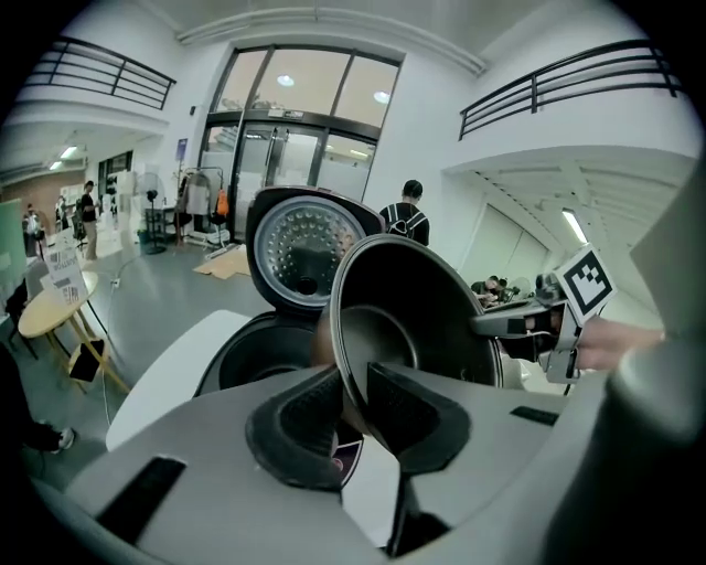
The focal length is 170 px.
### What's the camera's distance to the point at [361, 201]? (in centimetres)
286.1

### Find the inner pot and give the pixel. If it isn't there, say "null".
[414, 315]

